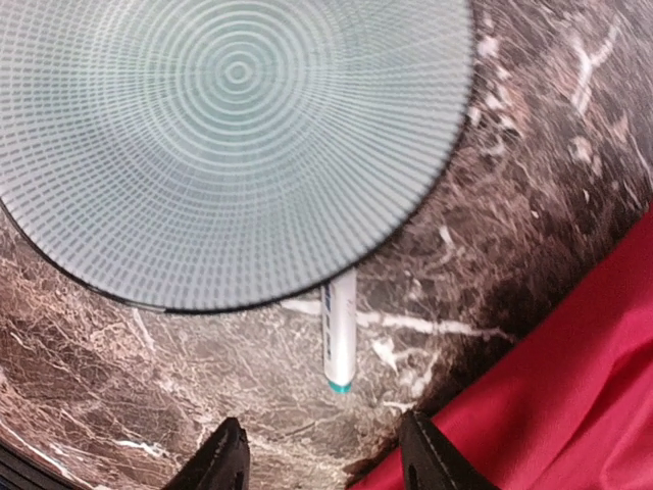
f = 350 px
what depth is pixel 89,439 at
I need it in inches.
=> 5.9 inches.
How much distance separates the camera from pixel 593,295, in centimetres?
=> 10.5 centimetres.
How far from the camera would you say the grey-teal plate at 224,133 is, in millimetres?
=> 99 millimetres.
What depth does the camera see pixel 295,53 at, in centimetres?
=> 9.3 centimetres.
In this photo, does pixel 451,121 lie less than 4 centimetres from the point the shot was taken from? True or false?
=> False.
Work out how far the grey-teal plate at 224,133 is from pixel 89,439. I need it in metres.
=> 0.184 metres.
